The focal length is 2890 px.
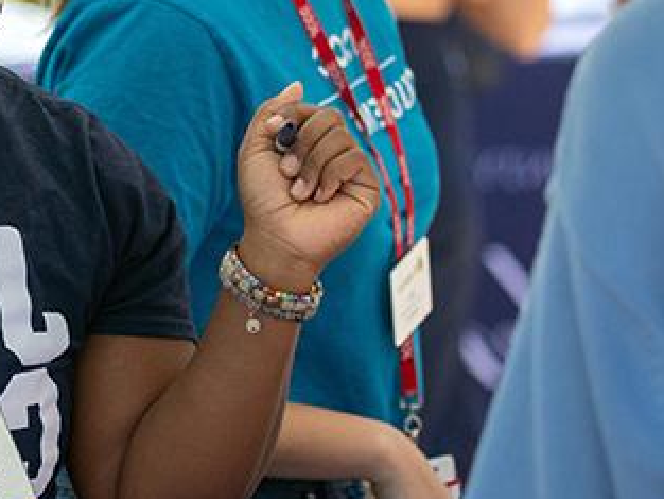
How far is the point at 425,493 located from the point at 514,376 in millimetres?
834

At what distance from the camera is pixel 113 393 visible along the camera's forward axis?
8.85ft

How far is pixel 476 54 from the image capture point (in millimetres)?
5603

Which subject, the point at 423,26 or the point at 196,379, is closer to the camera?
the point at 196,379

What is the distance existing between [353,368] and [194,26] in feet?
1.34

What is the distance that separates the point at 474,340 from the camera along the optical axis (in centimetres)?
598

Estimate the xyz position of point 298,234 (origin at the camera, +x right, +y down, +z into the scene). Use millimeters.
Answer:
(-31, -14, 2633)

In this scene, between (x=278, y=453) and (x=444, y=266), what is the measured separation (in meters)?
1.80

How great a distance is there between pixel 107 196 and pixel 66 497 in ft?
1.54

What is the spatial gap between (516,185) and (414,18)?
3.47ft

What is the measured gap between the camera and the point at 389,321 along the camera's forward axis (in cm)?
311

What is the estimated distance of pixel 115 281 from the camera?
269 centimetres

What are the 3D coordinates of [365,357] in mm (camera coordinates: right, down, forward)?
(36, 115, 3095)

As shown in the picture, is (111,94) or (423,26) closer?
(111,94)

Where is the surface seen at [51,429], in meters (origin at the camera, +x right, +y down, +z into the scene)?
(-0.25, 0.16, 2.61)

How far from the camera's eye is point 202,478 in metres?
2.70

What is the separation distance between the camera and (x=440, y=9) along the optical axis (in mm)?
5167

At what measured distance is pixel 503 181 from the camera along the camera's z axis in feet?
19.9

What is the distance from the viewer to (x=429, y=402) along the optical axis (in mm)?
4628

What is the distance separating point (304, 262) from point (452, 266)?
2101 mm
